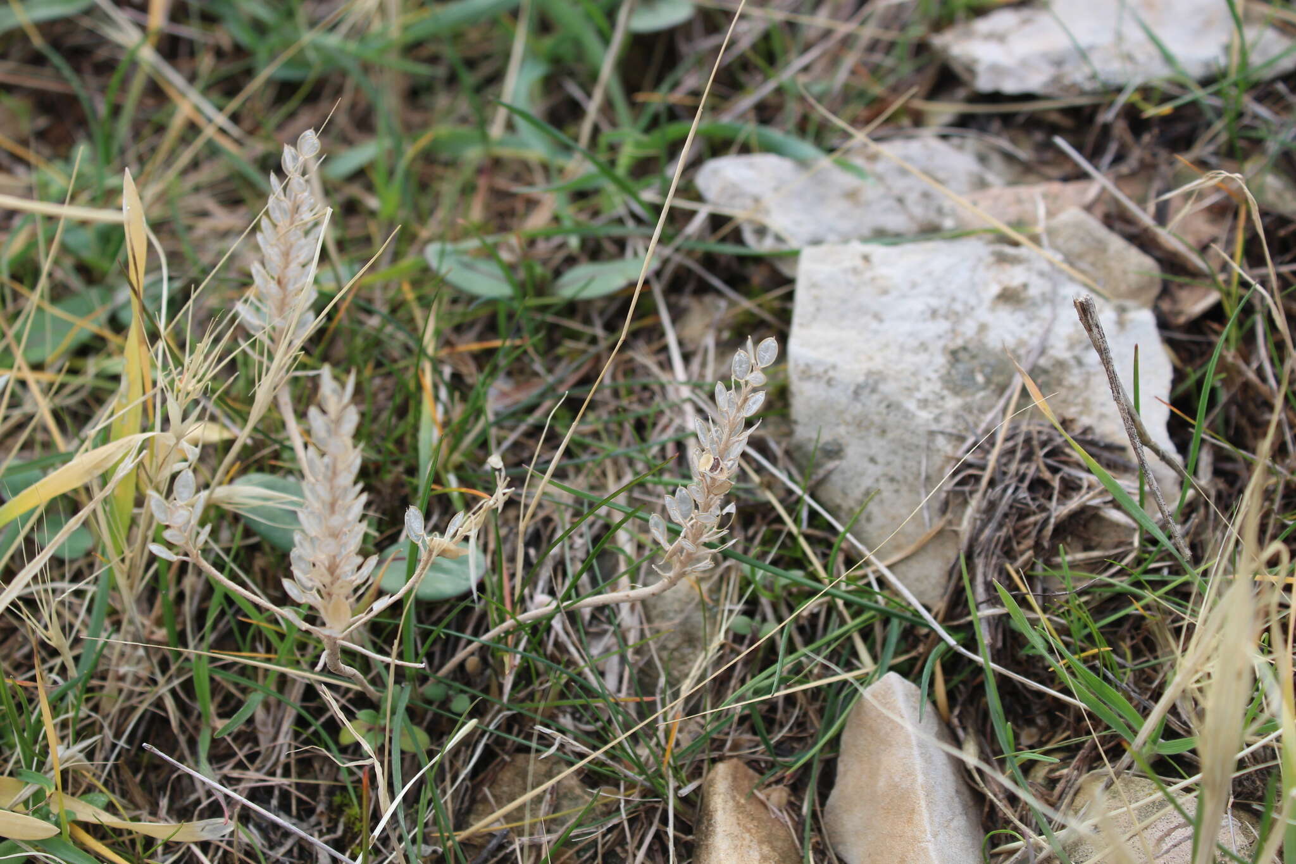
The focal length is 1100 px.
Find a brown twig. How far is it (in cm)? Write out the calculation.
Location: (1131, 419)
Opposite edges: (1080, 297), (1191, 561)
Apparent size = sqrt((1191 - 1080)^2 + (561 - 297)^2) = 286 px
True size ≈ 6.9 cm
Depth = focal length * true size / apparent size = 1100 * 6.9 / 286 = 26.5 cm
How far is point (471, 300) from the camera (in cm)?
38.4
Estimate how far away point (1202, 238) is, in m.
0.370
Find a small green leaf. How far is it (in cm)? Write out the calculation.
Location: (436, 575)
Opposite edges: (380, 573), (485, 571)
Apparent size = sqrt((485 - 380)^2 + (573 - 571)^2) = 105 px
True size ≈ 2.9 cm
Depth = focal length * true size / apparent size = 1100 * 2.9 / 105 = 30.4 cm
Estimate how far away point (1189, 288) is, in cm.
35.7
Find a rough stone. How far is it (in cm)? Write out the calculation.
Location: (942, 376)
Opposite edges: (795, 425), (1150, 311)
Apparent size = sqrt((1150 - 795)^2 + (425 - 311)^2) = 373 px
True size ≈ 11.4 cm
Depth = focal length * true size / apparent size = 1100 * 11.4 / 373 = 33.6 cm
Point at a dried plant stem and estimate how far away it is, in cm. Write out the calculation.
Location: (686, 500)
Opposite edges: (447, 674), (776, 345)
Apparent size = sqrt((776 - 447)^2 + (674 - 345)^2) = 465 px
True size ≈ 9.9 cm
Depth = focal length * true size / apparent size = 1100 * 9.9 / 465 = 23.4 cm
